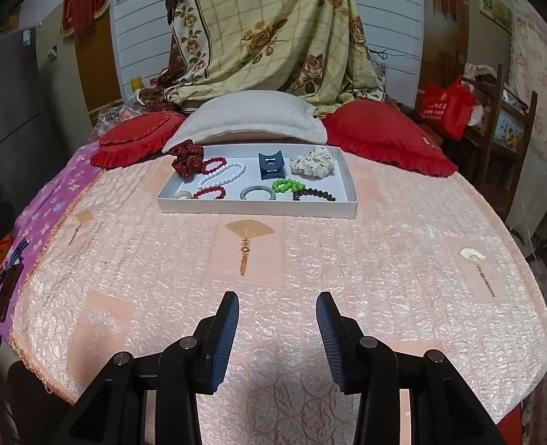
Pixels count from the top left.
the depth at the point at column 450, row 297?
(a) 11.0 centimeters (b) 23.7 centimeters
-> (b)
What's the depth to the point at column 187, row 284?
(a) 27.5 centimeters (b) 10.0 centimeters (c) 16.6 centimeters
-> (a)
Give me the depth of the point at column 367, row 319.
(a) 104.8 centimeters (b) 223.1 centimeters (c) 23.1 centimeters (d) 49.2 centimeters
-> (c)
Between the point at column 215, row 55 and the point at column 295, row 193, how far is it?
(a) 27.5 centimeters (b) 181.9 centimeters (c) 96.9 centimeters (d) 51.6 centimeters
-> (c)
